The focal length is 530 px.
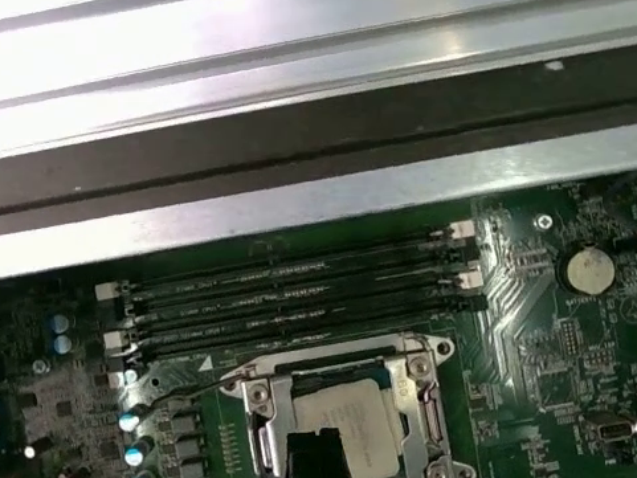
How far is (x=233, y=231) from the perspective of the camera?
80mm

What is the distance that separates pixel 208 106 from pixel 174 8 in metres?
0.05

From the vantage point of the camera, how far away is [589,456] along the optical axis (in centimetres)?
23.2

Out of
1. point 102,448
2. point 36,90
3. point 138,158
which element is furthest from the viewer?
point 36,90

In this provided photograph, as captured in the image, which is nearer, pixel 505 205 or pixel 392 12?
pixel 505 205

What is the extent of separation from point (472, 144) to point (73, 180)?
61 mm

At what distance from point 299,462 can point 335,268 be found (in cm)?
10.6

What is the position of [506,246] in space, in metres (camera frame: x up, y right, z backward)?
(-0.004, 0.081, -0.233)

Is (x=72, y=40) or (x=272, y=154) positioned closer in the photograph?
(x=272, y=154)

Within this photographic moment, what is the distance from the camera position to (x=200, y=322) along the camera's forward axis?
0.23 m

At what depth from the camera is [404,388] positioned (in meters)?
0.22

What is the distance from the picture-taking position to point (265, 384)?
22.2 cm

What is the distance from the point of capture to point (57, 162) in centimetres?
7.8

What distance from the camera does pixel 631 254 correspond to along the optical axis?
0.772 feet

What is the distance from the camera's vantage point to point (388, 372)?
223mm

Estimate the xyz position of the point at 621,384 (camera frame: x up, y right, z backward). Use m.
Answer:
(-0.063, 0.131, -0.233)

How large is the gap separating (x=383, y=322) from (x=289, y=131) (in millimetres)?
161

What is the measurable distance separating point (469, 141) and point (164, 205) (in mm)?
47

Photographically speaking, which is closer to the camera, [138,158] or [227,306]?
[138,158]

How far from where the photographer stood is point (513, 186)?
8.2cm

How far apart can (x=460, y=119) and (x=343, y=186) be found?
2.0cm

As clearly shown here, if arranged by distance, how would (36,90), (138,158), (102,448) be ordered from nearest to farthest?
(138,158) → (102,448) → (36,90)

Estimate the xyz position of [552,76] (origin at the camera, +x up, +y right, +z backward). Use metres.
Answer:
(0.024, 0.035, -0.081)
